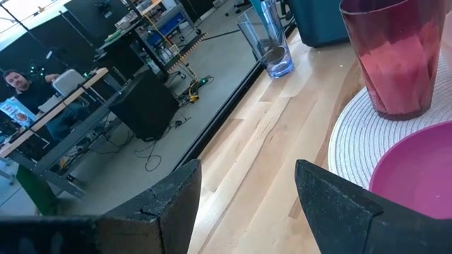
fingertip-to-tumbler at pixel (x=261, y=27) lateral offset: 55 mm right
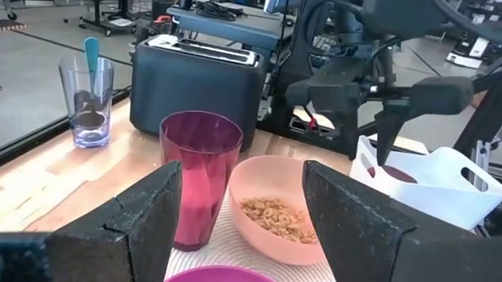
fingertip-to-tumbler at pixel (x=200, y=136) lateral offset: 31 mm left
